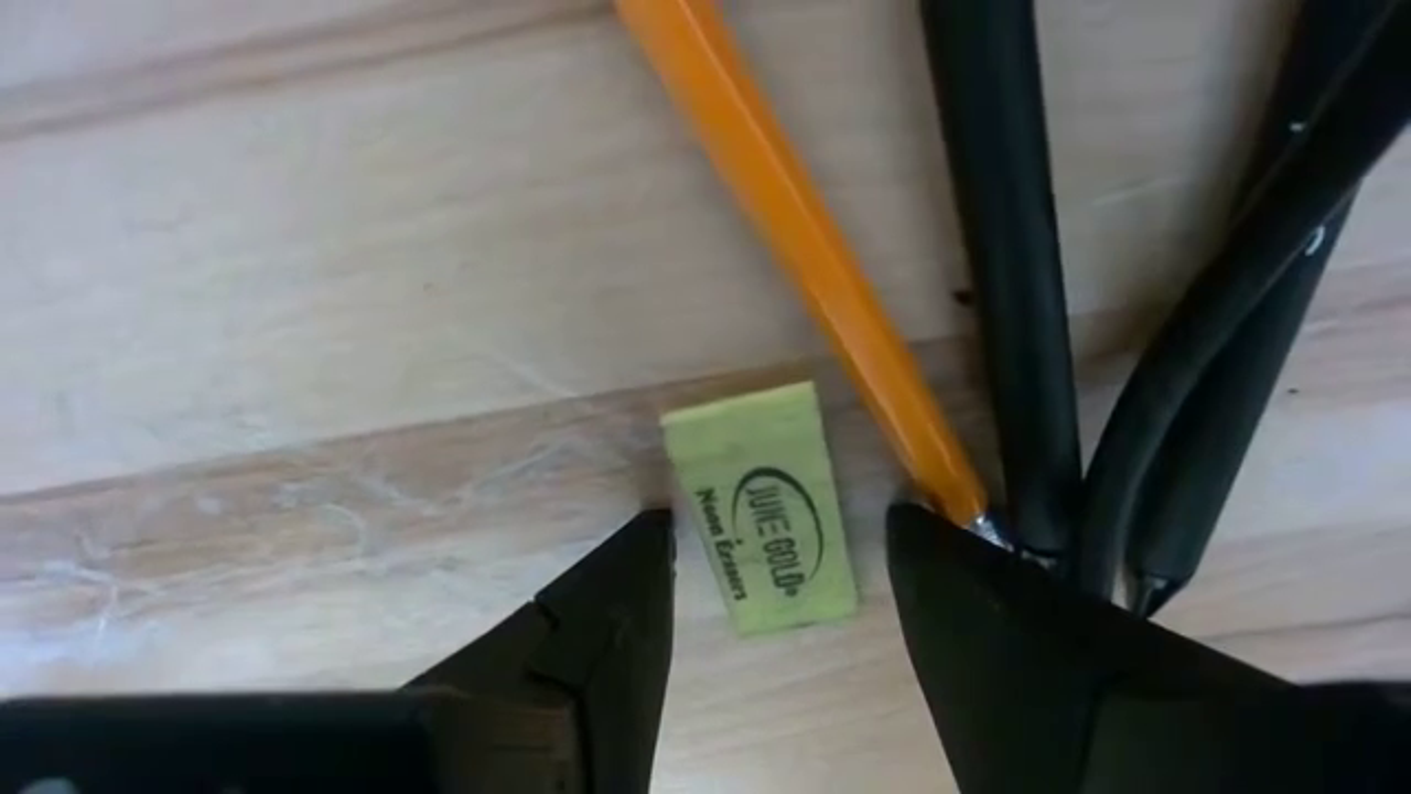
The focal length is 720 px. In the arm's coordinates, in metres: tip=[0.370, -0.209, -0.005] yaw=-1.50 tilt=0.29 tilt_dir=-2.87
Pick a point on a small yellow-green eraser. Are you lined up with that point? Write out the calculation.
Small yellow-green eraser: pixel (763, 530)
Spot straight below the gripper: (776, 528)
Error right in the picture ≈ -0.002 m
Error up in the picture ≈ 0.008 m
Picture right, in the arm's axes = (cos(yaw), sin(yaw)) = (cos(-1.50), sin(-1.50)) = (0.071, -0.997)
Picture up, in the arm's axes = (-sin(yaw), cos(yaw)) = (0.997, 0.071)
Move = error right × picture right + error up × picture up = -0.002 × (0.071, -0.997) + 0.008 × (0.997, 0.071) = (0.008, 0.003) m
Goal = tip + move = (0.370, -0.209) + (0.008, 0.003) = (0.378, -0.206) m
Distance to move = √(0.008² + 0.003²) = 0.009 m
Lined up (within 0.02 m)? 0.009 < 0.02, so yes
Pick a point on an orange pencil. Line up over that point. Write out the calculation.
Orange pencil: pixel (796, 243)
Spot straight below the gripper: (776, 528)
Error right in the picture ≈ -0.001 m
Error up in the picture ≈ 0.048 m
Picture right, in the arm's axes = (cos(yaw), sin(yaw)) = (cos(-1.50), sin(-1.50)) = (0.071, -0.997)
Picture up, in the arm's axes = (-sin(yaw), cos(yaw)) = (0.997, 0.071)
Move = error right × picture right + error up × picture up = -0.001 × (0.071, -0.997) + 0.048 × (0.997, 0.071) = (0.048, 0.004) m
Goal = tip + move = (0.370, -0.209) + (0.048, 0.004) = (0.418, -0.205) m
Distance to move = √(0.048² + 0.004²) = 0.048 m
Lined up to begin with (within 0.02 m)? 0.048 ≥ 0.02, so no
